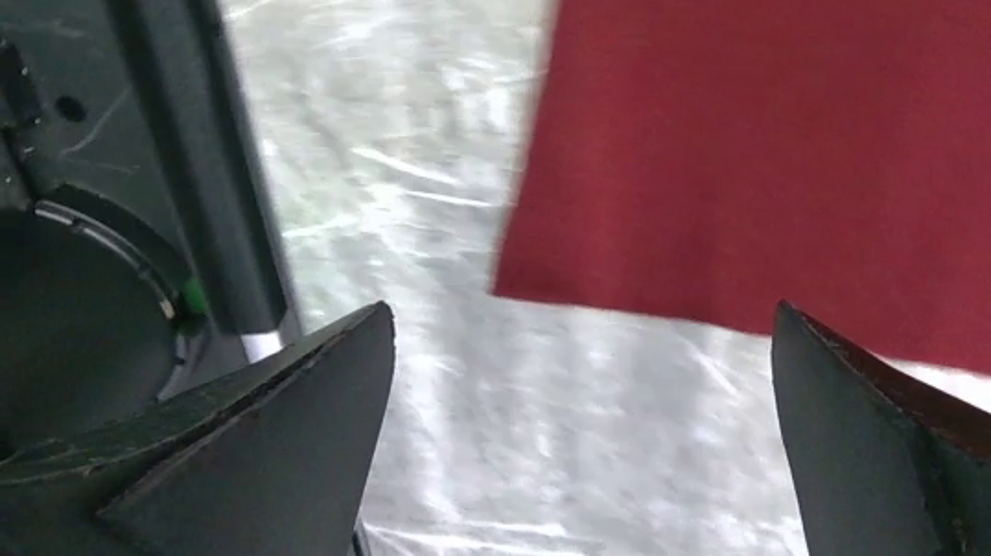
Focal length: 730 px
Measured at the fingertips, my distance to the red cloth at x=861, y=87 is 8.5 cm.
